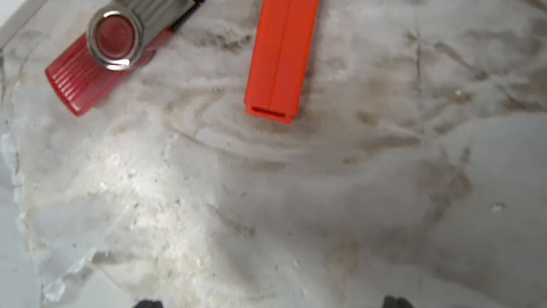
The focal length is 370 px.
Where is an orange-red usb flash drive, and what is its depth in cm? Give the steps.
Pixel: (288, 11)
Edge pixels: (260, 17), (313, 27)
Apparent size = sqrt((313 - 260)^2 + (27 - 17)^2) = 54 px
Actual size: about 1.6 cm
Distance = focal length * actual size / apparent size = 370 * 1.6 / 54 = 11.0 cm
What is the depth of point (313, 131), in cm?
12.0
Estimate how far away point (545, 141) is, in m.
0.114
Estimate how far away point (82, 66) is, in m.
0.115
